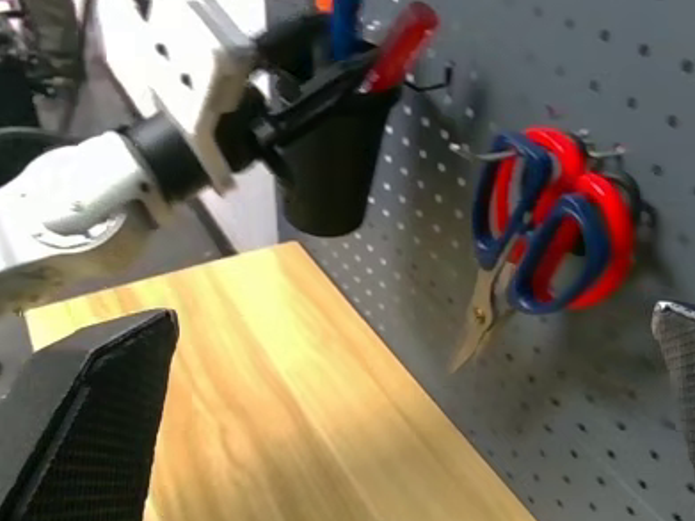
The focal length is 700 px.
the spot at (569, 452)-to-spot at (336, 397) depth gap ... 6.3 in
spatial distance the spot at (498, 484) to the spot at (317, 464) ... 5.5 in
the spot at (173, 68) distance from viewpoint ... 13.1 in
